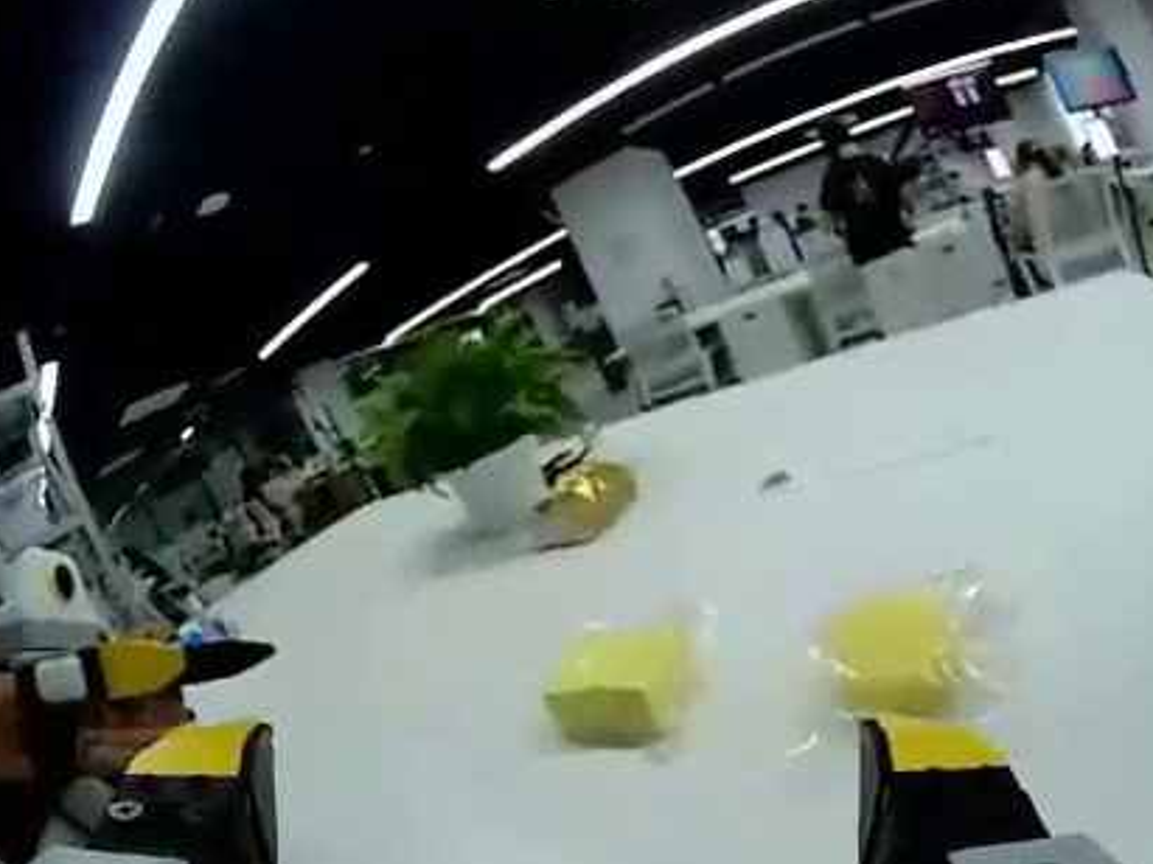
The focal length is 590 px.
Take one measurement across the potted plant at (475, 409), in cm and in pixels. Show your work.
True size ~ 30.4 cm
Edges: (429, 486), (527, 325)
Size in pixels = sqrt((527 - 429)**2 + (486 - 325)**2) = 188 px
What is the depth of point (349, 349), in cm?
549.4
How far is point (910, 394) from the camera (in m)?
0.707
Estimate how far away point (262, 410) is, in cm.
538.4
